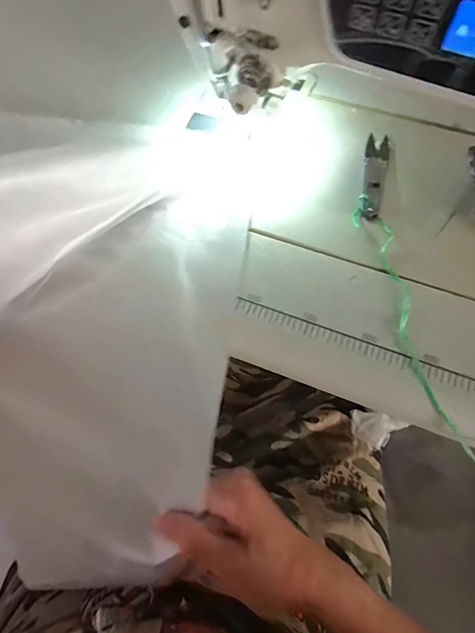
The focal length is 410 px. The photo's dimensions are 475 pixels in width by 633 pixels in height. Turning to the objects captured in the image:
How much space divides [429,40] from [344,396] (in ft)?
0.778

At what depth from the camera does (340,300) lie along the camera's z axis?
343mm

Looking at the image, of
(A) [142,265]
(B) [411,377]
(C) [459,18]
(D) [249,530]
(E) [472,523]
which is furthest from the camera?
(E) [472,523]

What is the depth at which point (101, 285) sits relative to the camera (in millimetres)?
353

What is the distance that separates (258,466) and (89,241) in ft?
1.021

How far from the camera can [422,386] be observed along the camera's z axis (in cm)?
31.3

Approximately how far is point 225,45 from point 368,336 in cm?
23.3

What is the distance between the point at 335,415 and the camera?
0.509 m

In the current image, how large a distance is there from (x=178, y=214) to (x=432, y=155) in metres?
0.244

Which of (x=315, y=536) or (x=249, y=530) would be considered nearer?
(x=249, y=530)

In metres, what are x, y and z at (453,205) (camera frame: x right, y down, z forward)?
(0.197, -0.101, 0.374)

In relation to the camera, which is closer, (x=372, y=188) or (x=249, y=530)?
(x=249, y=530)

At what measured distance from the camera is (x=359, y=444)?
0.492 metres

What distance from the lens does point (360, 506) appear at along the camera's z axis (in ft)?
1.449

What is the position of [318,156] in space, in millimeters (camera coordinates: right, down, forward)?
(78, -154, 395)

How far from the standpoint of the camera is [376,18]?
216 millimetres

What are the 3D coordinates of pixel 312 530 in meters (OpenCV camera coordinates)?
(0.077, 0.218, 0.419)

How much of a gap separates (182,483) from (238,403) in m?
0.316

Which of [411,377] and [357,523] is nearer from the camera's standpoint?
[411,377]

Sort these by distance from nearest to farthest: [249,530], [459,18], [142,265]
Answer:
[459,18] < [249,530] < [142,265]

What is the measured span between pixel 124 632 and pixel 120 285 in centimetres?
24.3

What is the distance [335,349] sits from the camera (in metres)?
0.328

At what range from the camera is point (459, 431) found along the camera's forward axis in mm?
308
